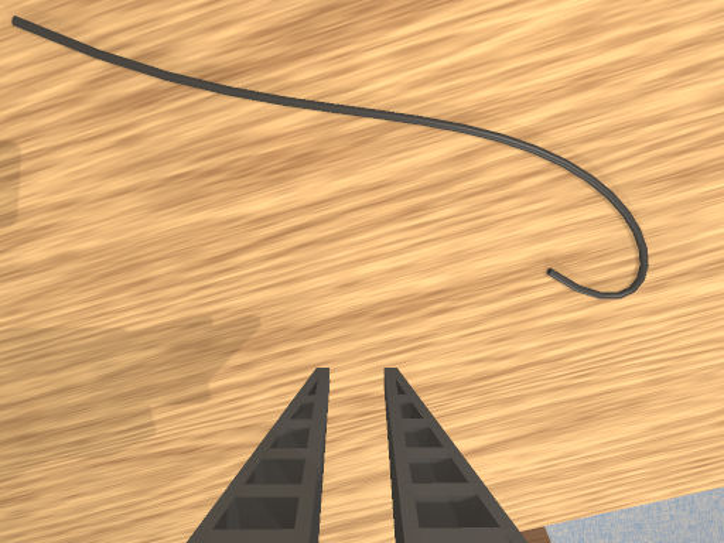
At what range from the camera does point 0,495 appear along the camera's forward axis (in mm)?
273

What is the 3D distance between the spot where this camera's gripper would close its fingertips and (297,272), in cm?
8.9

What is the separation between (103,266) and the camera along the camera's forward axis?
8.35 inches

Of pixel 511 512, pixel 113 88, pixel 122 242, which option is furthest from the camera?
pixel 511 512

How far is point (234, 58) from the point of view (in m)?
0.177

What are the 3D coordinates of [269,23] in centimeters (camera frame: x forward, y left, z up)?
(17.2, 3.6, 9.7)

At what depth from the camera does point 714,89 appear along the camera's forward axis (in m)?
0.188

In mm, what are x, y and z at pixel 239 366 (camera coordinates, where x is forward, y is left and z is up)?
(239, 67, -52)

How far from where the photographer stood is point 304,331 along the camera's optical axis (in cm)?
23.1

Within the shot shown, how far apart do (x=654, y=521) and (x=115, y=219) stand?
191.3cm

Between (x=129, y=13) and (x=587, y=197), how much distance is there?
0.209 m

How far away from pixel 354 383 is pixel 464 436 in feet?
0.257

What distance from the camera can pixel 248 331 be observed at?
230mm

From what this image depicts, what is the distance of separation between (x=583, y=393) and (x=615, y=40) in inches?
7.23

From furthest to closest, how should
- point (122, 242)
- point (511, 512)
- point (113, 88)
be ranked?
point (511, 512) → point (122, 242) → point (113, 88)

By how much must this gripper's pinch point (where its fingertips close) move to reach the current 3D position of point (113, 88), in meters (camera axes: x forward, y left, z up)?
(0.041, 0.100, 0.108)

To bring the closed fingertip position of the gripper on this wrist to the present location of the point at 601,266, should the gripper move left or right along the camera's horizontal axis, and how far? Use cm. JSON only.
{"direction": "right", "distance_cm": 12.2}

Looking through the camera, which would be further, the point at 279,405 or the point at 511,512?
the point at 511,512

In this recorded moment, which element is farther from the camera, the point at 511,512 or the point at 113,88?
the point at 511,512

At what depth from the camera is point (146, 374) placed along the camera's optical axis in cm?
23.9

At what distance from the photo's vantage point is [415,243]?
213mm

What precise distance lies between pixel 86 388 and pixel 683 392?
13.39 inches

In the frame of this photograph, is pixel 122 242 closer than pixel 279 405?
Yes

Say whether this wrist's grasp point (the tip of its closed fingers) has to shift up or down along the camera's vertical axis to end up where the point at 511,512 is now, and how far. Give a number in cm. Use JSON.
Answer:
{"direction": "down", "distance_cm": 13.0}

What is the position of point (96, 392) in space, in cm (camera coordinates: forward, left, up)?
(24.3, 14.7, -6.7)

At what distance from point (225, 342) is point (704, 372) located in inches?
10.64

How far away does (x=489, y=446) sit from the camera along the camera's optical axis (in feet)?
0.885
